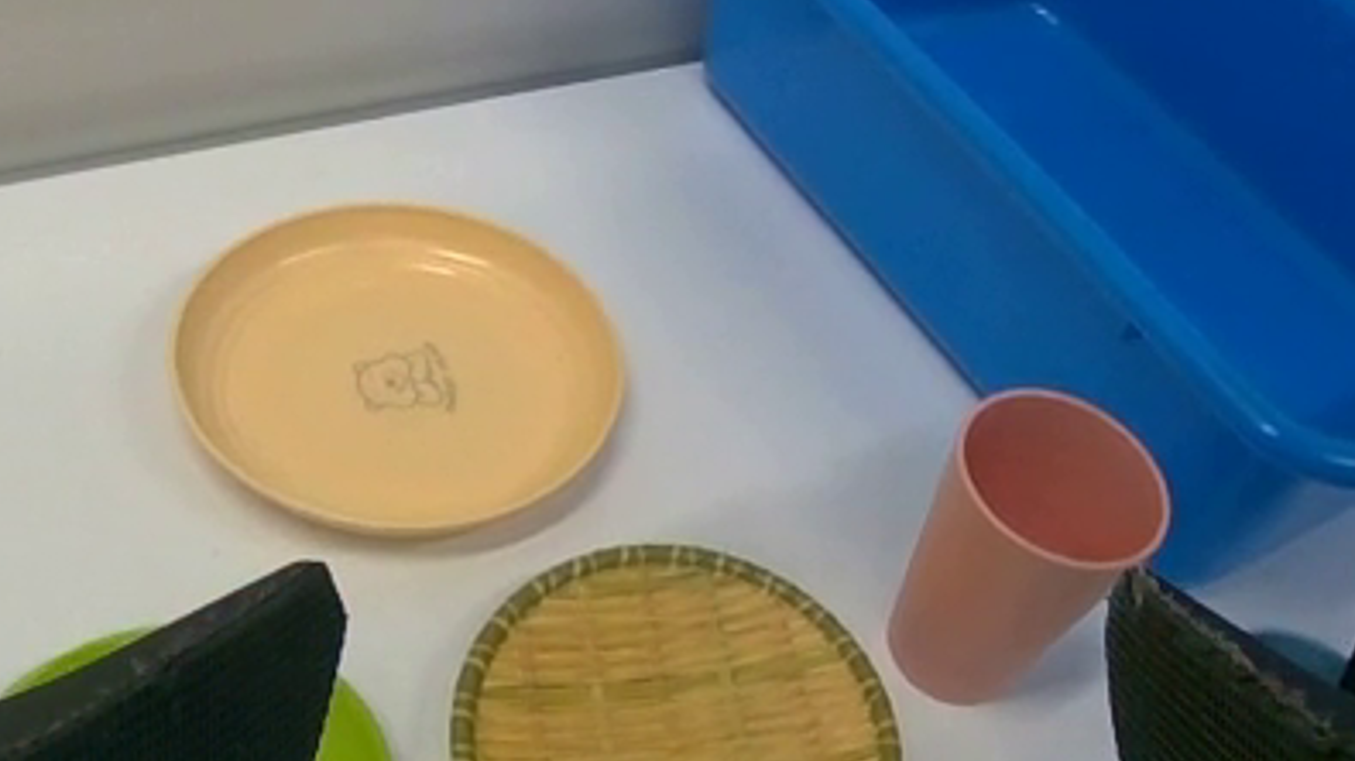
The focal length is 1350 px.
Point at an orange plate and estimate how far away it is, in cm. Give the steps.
Location: (399, 371)
Endpoints: (176, 370), (619, 370)
Size in pixels = 619 − 176 = 443 px
Real size ≈ 19.6 cm
Depth = focal length × real size ÷ size in pixels = 1350 × 19.6 ÷ 443 = 59.7 cm
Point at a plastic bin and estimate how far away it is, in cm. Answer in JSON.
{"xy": [1099, 118], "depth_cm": 92.6}
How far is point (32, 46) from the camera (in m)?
0.635
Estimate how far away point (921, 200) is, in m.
0.692
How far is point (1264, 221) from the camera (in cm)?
89.3
